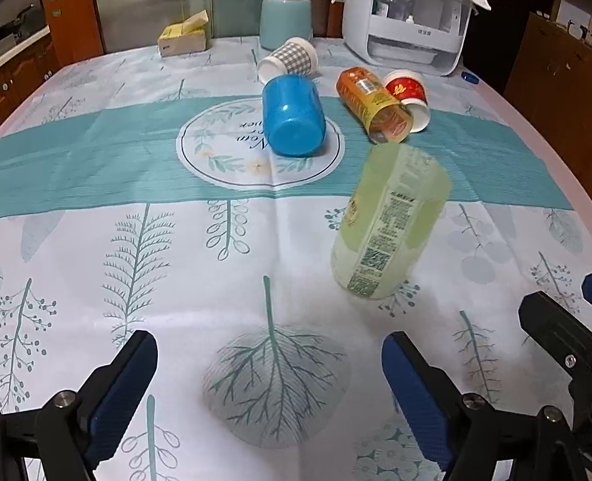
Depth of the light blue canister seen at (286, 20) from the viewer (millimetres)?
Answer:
Approximately 520 mm
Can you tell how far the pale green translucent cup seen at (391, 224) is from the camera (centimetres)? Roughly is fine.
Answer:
Approximately 18 cm
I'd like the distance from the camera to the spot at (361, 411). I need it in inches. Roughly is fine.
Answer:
Approximately 7 in
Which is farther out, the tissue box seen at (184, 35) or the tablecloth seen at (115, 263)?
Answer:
The tissue box
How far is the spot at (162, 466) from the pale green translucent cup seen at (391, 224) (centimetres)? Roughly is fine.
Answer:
Approximately 21 cm
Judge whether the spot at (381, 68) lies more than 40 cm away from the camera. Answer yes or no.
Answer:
Yes
